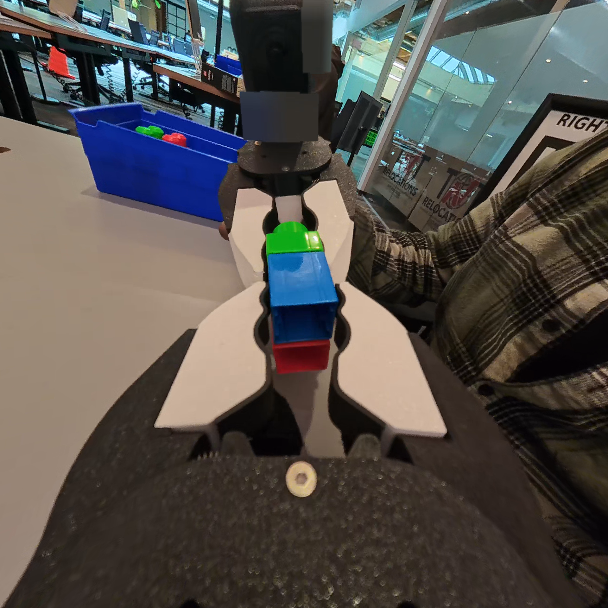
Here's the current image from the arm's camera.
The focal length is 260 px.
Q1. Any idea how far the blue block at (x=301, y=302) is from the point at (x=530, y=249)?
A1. 11.4 inches.

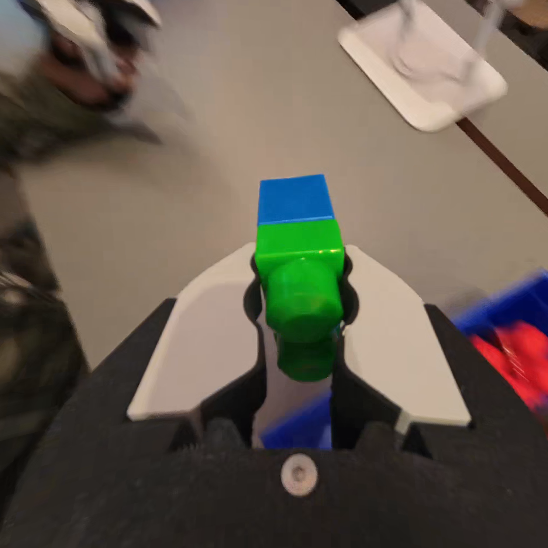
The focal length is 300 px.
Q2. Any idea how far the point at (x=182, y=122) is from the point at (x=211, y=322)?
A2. 18.1 inches.

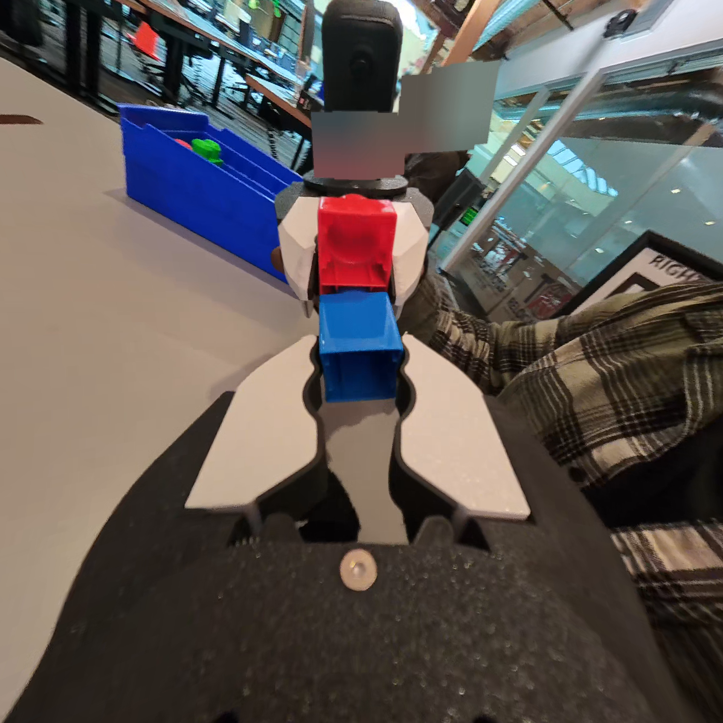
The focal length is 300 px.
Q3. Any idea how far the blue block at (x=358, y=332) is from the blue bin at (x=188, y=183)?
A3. 16.1 inches.

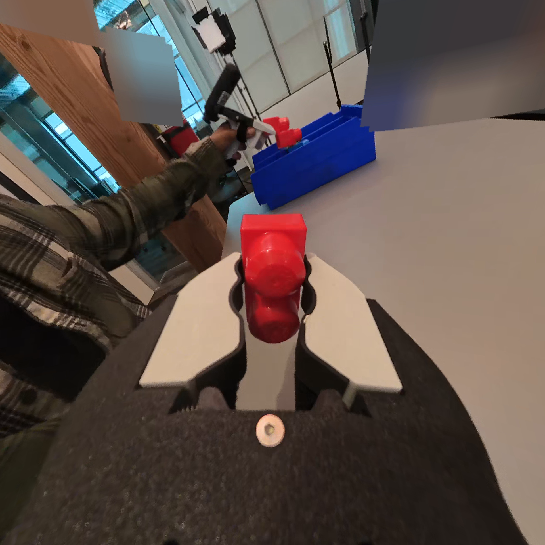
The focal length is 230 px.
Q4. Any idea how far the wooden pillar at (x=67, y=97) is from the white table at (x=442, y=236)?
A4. 36.0 inches.

